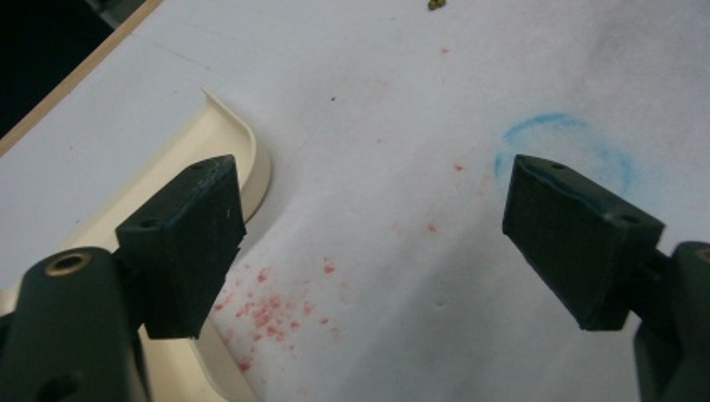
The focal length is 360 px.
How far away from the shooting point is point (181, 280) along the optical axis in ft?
0.242

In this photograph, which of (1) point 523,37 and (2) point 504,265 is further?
(1) point 523,37

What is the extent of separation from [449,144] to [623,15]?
96mm

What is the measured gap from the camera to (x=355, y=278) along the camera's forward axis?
146mm

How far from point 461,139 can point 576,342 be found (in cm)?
8.8

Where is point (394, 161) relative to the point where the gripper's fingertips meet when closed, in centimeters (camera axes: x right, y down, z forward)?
(1.3, -1.4, 5.9)

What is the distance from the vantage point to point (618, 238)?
6.8 cm

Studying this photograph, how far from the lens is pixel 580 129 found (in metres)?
0.142

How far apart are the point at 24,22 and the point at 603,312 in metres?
1.779

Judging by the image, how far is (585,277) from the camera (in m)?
0.077

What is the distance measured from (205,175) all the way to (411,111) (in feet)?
0.372

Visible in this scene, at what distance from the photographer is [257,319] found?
153 millimetres

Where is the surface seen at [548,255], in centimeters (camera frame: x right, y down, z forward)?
(4.7, 1.3, 8.8)

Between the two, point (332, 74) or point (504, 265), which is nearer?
point (504, 265)

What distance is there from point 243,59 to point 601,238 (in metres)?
0.245

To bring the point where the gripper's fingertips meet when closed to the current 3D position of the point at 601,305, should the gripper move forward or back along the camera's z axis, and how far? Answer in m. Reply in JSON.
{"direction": "back", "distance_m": 0.034}

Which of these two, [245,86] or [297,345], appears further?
[245,86]

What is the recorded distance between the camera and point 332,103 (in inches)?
7.85

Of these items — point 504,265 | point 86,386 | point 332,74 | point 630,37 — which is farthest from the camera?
point 332,74

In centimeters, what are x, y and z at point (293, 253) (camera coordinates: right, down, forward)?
(-2.7, 2.3, 16.2)

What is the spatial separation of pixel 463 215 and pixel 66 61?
175.2 centimetres

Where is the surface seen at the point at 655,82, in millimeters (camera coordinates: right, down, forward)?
(116, -46, 140)

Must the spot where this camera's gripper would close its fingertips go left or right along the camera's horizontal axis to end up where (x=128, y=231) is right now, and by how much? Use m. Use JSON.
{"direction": "left", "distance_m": 0.049}

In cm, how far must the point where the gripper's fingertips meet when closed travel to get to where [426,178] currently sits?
5.5

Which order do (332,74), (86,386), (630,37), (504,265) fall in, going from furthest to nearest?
(332,74) → (630,37) → (504,265) → (86,386)

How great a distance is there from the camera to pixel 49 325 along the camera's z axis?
5.5 cm

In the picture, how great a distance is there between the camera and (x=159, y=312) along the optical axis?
0.245 feet
